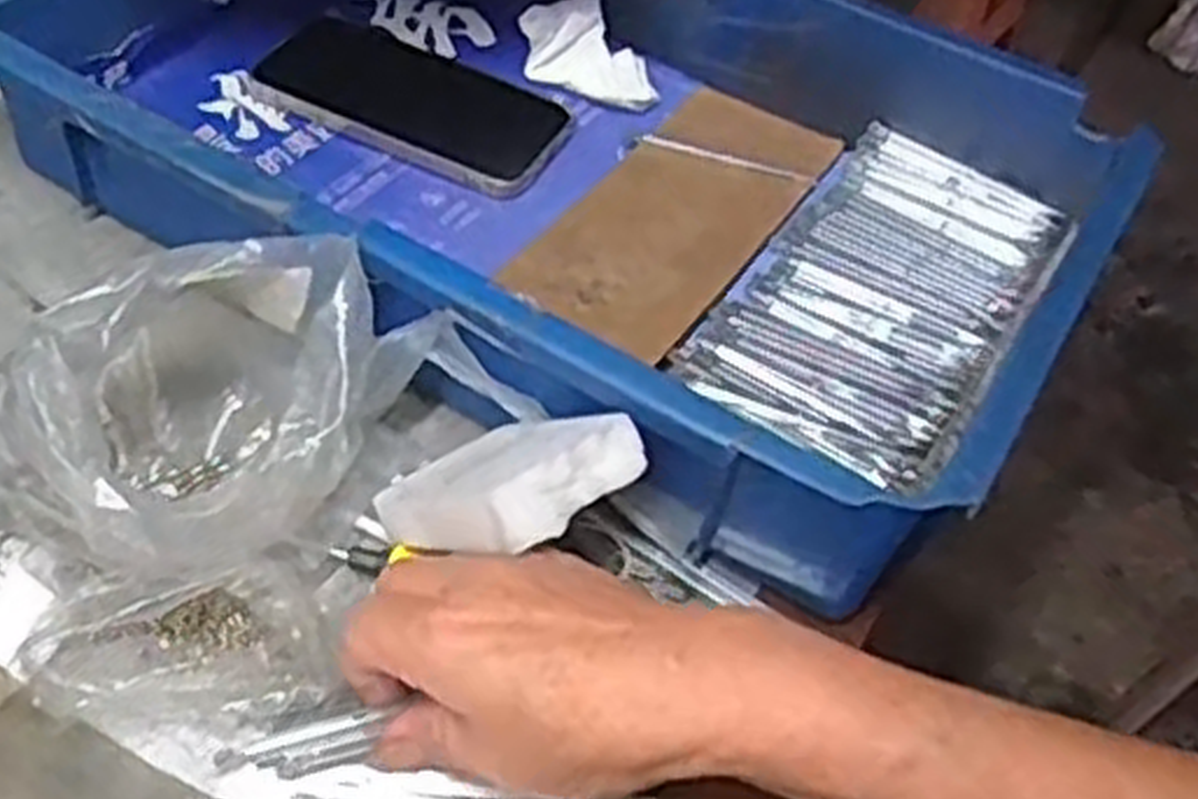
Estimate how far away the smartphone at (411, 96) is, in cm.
62.1
